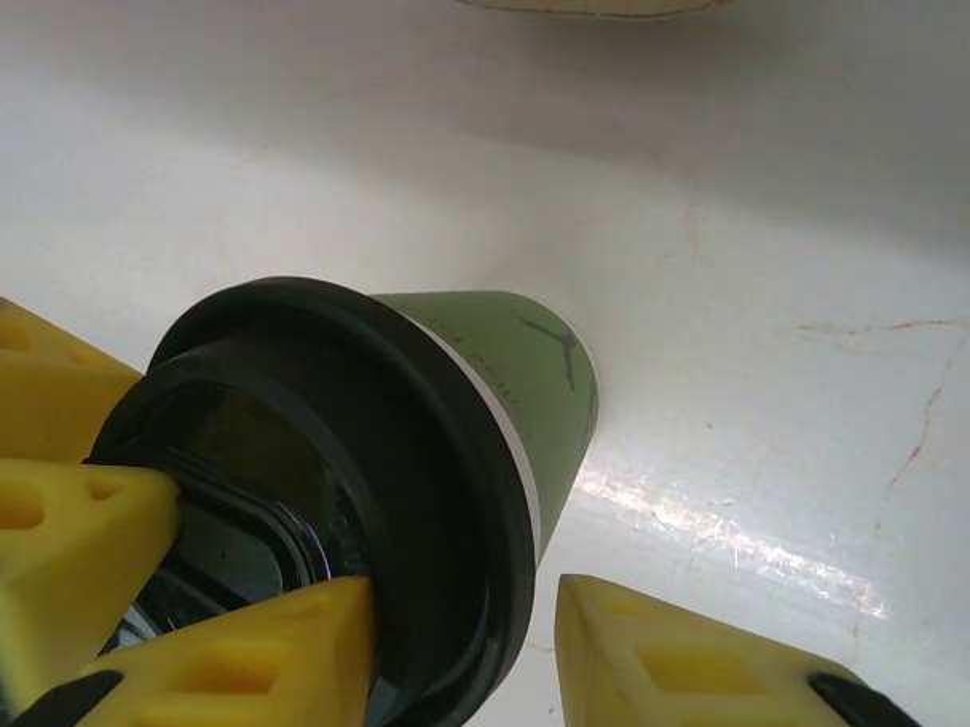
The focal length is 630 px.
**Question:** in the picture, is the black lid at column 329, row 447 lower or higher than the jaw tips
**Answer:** higher

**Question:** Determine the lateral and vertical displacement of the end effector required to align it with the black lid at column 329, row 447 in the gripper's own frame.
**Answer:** 19 mm left, 24 mm up

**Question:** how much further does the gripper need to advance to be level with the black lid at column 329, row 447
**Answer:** 6 mm

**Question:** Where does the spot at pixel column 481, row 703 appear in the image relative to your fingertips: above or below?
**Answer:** below

